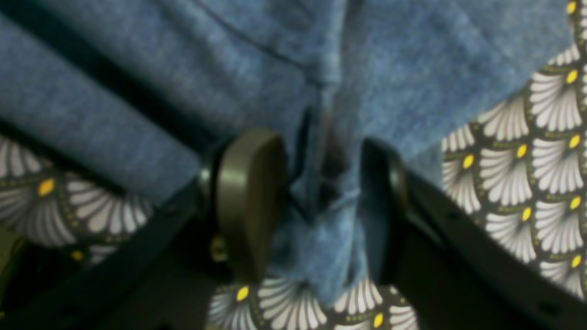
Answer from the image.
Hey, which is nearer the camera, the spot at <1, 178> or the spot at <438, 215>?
spot at <438, 215>

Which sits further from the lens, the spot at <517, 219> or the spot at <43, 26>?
spot at <517, 219>

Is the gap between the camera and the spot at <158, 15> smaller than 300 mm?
yep

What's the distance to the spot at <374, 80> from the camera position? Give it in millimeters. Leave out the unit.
123

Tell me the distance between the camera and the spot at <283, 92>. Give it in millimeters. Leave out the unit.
122

